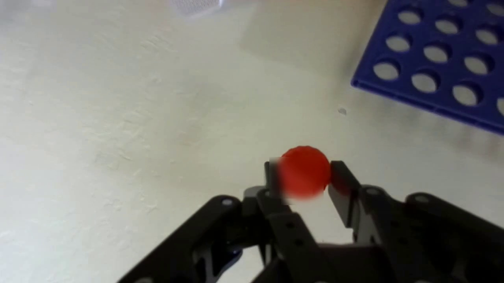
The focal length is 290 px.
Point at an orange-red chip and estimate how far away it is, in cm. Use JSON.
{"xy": [305, 168], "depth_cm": 15.5}
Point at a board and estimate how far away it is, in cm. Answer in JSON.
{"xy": [451, 73], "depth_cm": 25.4}
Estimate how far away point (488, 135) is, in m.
0.390
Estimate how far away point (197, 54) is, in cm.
42.9
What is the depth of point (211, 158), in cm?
39.9
